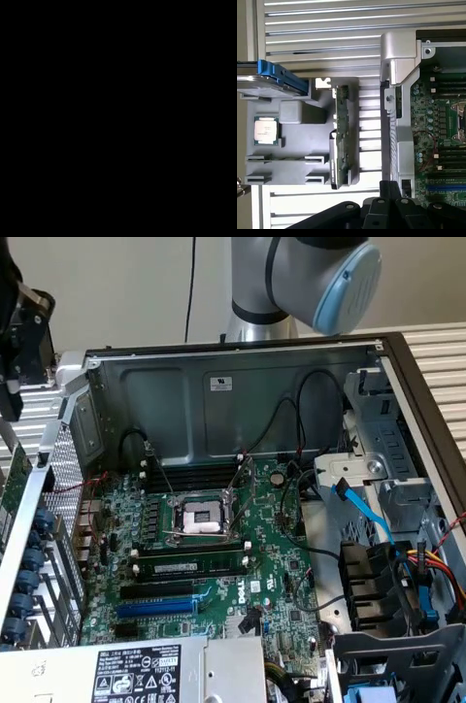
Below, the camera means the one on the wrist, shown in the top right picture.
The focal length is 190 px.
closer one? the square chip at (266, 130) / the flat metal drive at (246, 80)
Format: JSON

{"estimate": "flat metal drive"}

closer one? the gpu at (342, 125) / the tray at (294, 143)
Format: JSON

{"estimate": "gpu"}

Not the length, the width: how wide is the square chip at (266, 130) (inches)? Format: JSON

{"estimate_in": 1.8}

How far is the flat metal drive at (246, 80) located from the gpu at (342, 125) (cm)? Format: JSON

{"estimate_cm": 13.9}

